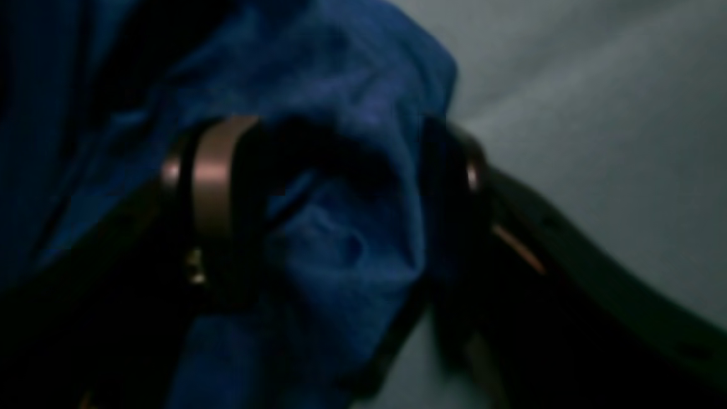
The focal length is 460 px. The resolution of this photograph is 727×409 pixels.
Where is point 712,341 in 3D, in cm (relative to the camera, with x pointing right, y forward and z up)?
(4.0, 5.6, -1.6)

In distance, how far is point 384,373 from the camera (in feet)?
0.420

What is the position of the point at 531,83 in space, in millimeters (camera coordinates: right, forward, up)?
(43, 119, 31)

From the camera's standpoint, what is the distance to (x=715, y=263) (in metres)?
0.098

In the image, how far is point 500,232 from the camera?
3.24 inches

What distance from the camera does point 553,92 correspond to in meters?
0.116

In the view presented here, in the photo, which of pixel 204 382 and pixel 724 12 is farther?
pixel 204 382

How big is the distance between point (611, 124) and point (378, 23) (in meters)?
0.065

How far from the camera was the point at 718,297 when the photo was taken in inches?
3.85

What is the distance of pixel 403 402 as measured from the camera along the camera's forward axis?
13.2 cm

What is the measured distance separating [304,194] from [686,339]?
98mm

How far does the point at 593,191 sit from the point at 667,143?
0.018 metres

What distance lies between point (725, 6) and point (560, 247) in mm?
75

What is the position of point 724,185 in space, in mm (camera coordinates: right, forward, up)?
(75, 98, 4)

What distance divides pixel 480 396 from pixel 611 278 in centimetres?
6.7

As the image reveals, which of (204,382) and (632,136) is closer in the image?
(632,136)

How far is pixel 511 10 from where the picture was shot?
12.4 cm

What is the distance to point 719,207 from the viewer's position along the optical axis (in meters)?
0.098

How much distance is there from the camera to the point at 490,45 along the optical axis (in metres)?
0.125

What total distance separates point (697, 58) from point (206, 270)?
113 millimetres
